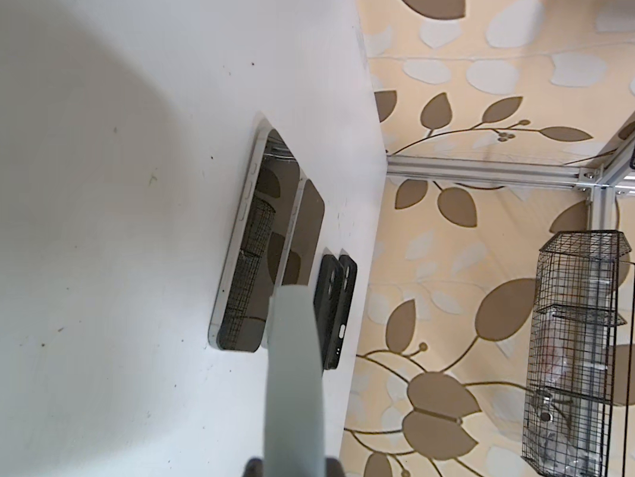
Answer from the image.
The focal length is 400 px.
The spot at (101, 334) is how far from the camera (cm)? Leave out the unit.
16.3
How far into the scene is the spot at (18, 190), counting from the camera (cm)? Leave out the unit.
12.4
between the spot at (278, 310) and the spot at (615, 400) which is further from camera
spot at (615, 400)
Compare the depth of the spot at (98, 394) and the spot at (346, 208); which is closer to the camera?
spot at (98, 394)
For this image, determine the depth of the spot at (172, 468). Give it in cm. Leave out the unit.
22.4
